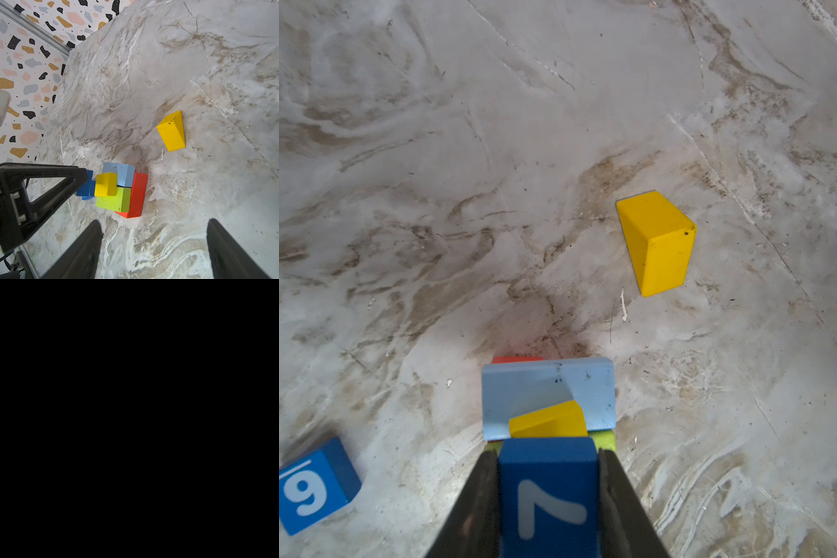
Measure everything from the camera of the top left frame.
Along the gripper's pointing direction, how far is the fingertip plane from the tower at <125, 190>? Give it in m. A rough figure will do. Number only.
0.10
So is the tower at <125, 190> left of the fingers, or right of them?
left
